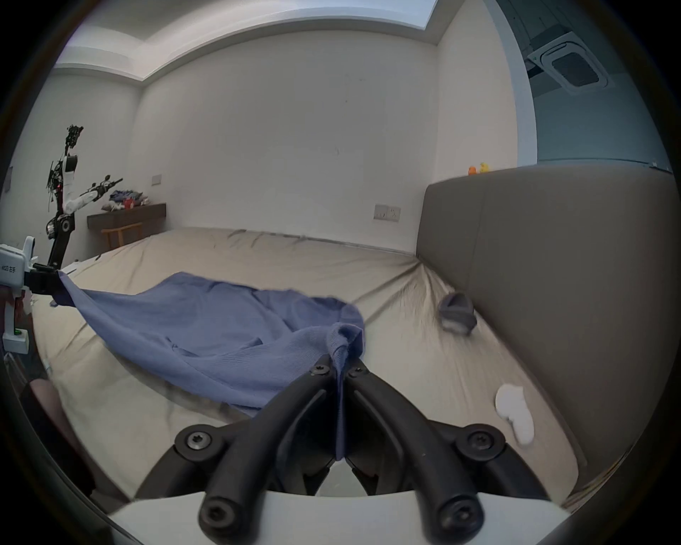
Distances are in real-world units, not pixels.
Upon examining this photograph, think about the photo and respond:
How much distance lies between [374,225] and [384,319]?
0.969m

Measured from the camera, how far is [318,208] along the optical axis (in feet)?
4.458

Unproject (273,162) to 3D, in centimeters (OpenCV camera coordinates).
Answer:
(-48.0, -79.6, 126.2)

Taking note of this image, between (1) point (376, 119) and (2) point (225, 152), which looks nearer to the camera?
(1) point (376, 119)

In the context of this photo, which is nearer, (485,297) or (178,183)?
(485,297)

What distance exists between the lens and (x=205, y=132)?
3.856 ft

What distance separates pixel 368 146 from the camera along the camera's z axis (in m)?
1.187

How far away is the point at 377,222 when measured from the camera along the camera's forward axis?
135.8 cm

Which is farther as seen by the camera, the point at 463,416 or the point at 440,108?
the point at 440,108

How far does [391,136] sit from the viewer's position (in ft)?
3.760

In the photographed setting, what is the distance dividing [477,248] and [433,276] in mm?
343

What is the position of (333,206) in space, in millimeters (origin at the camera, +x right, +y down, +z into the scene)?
(-48, -460, 1346)

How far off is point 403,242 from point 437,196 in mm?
442

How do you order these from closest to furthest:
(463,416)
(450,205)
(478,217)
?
(463,416)
(478,217)
(450,205)

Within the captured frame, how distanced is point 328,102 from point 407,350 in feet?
5.099

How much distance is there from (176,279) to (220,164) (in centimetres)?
123.6

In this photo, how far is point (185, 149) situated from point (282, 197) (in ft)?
3.705

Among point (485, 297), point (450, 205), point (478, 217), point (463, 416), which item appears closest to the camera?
point (463, 416)

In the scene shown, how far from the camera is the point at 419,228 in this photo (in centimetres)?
130.6

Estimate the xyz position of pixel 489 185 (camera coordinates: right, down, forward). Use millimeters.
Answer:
(513, -301, 527)

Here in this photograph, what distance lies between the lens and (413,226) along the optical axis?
1333 millimetres

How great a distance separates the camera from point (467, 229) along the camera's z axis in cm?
68.1

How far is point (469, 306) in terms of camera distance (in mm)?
537
